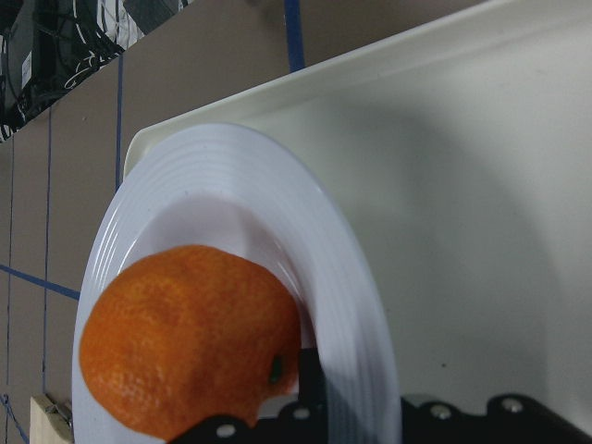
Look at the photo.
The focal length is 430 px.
To line up on the orange located at (190, 339), the camera view shows the gripper should go up.
The fingertips would draw level with the plate located at (218, 185) after a forward move of one centimetre.
Centering the tool tip on the orange located at (190, 339) calls for a sideways translation of five centimetres left.
In the eye-in-hand camera, the up/down gap between the gripper's aim and the plate located at (218, 185) is seven centimetres up.
The left-right offset of the plate located at (218, 185) with respect to the end effector is four centimetres left.
